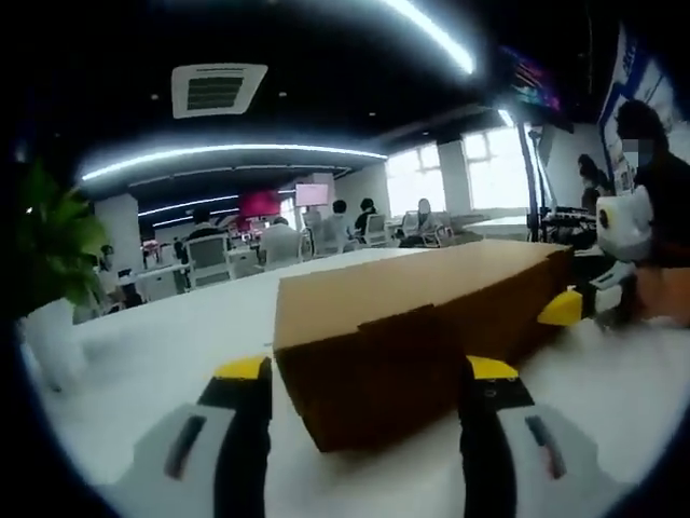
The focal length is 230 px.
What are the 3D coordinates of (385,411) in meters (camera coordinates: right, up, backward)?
(0.014, -0.090, -0.116)

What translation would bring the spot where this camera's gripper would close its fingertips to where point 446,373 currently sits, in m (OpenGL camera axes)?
(0.057, -0.020, -0.001)

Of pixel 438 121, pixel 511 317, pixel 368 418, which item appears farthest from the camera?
pixel 438 121

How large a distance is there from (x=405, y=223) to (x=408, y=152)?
6.697ft

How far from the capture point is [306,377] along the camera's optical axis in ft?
0.314

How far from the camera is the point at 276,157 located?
4.177 m

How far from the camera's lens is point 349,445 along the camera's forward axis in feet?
0.383

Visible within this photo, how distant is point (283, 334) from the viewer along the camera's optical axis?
0.363 feet

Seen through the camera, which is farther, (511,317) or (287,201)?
(287,201)

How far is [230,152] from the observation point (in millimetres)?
3259

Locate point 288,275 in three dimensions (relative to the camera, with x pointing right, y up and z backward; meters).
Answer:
(-0.240, -0.043, -0.720)

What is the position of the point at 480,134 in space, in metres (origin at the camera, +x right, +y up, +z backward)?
(2.514, 2.717, -3.793)

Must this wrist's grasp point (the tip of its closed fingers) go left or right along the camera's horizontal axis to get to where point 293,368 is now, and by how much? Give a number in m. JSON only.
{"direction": "left", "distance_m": 0.029}

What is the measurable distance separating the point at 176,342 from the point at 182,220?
5295 mm

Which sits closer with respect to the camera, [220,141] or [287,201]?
[220,141]

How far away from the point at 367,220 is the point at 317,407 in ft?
12.080

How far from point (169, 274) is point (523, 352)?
3026 mm

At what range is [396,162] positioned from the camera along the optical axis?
535.1 cm

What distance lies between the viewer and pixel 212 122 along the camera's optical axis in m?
2.099

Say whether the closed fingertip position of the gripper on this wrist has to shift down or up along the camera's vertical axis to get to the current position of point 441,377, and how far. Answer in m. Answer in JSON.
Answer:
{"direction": "down", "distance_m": 0.021}

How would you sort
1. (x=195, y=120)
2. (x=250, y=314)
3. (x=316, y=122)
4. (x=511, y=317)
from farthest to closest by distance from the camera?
(x=316, y=122) → (x=195, y=120) → (x=250, y=314) → (x=511, y=317)

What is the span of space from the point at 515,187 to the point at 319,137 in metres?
3.948

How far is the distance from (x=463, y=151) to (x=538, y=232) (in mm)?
4364

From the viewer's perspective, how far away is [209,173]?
3672mm

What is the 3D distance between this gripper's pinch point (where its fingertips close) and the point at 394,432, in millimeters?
72

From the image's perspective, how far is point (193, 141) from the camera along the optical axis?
7.609ft

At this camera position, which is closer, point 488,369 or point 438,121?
point 488,369
